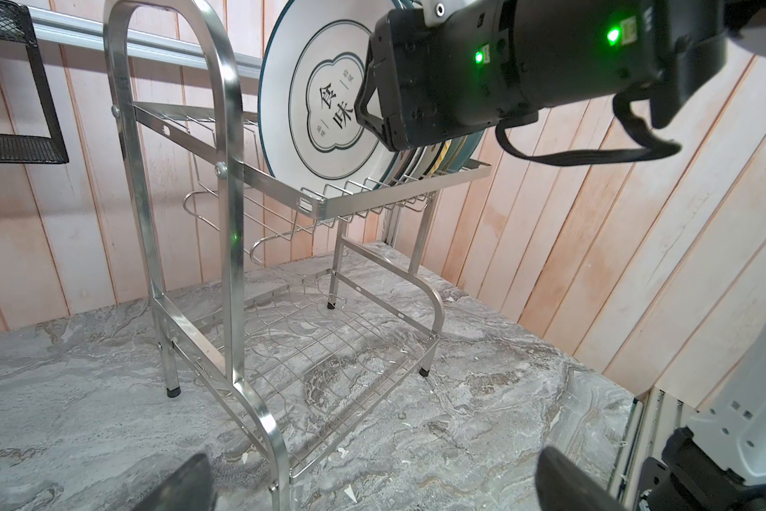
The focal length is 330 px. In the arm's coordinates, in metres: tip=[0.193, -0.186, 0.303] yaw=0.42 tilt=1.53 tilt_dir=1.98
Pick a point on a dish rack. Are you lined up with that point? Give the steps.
Dish rack: pixel (226, 132)
Where the gripper would land if lowered vertically: below the picture
Error right in the picture ~ -0.097 m
Error up in the picture ~ 0.158 m
Picture right, in the arm's axes = (cos(yaw), sin(yaw)) = (cos(0.42), sin(0.42)) = (0.913, 0.408)
Picture up, in the arm's axes = (-sin(yaw), cos(yaw)) = (-0.408, 0.913)
Move = error right * picture right + error up * picture up = -0.097 * (0.913, 0.408) + 0.158 * (-0.408, 0.913) = (-0.153, 0.105) m
Goal = tip + move = (0.193, -0.186) + (-0.153, 0.105) = (0.040, -0.081) m
Distance to move = sqrt((-0.153)**2 + 0.105**2) = 0.186 m
Lined up (within 0.02 m)? 0.186 >= 0.02, so no
